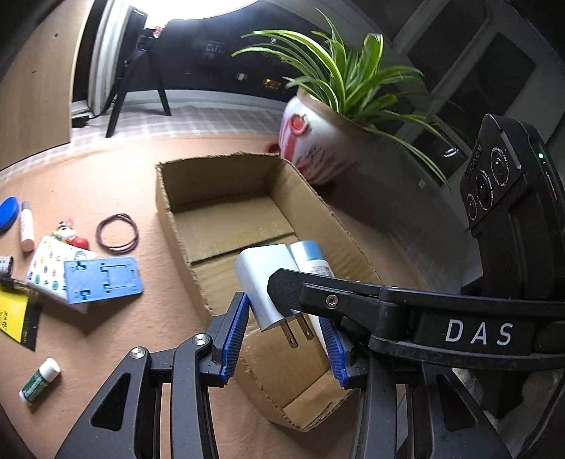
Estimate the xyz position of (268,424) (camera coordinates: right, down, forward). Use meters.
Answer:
(-0.014, 0.164, 0.143)

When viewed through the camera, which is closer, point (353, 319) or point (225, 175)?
point (353, 319)

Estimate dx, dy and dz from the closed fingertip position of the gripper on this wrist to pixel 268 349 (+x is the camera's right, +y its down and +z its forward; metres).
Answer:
(-0.015, 0.066, 0.055)

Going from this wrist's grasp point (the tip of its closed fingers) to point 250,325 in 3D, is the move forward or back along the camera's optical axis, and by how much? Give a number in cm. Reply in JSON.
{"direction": "forward", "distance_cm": 6.2}

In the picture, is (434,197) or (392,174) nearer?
(392,174)

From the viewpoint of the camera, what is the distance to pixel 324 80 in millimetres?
260

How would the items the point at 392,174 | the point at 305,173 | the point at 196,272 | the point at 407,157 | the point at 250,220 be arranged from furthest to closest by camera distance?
1. the point at 407,157
2. the point at 392,174
3. the point at 305,173
4. the point at 250,220
5. the point at 196,272

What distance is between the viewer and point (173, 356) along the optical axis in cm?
6.4

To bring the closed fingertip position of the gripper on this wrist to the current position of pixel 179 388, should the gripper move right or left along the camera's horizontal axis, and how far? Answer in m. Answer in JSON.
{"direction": "left", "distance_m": 0.031}

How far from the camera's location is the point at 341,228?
245 millimetres

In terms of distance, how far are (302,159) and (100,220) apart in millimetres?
288

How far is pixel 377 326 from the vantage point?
5.3 cm

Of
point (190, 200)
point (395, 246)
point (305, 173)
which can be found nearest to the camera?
point (190, 200)

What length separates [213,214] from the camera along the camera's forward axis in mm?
246

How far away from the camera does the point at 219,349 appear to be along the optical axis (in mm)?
70

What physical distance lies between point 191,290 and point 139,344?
0.070 meters

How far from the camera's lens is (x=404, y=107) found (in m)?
1.000

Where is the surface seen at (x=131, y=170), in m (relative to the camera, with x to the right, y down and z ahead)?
(-0.207, -0.095, 0.231)

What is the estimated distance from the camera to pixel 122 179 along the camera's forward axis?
21.8 cm

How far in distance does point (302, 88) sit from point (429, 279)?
46.3cm

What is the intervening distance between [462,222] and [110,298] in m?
1.718

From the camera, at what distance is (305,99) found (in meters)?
0.262

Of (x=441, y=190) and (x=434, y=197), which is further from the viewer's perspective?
(x=441, y=190)

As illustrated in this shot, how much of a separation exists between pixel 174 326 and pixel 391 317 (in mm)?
178

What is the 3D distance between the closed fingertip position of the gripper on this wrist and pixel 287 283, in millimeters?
34

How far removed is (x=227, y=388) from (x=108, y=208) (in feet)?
0.750

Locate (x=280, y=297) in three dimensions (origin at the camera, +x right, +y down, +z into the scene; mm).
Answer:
(-2, 27, 102)
